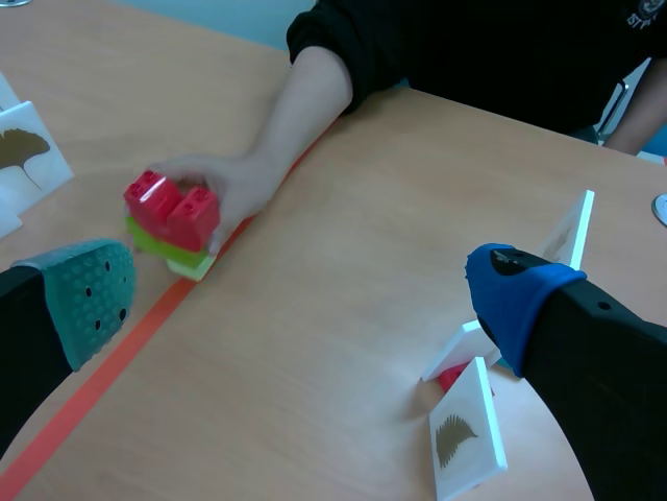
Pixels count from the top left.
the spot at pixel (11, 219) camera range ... 42.3 centimetres
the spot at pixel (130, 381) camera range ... 34.1 centimetres
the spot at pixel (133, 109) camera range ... 57.2 centimetres
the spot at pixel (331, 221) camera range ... 47.0 centimetres
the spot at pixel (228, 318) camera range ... 38.5 centimetres
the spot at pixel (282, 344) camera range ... 37.3 centimetres
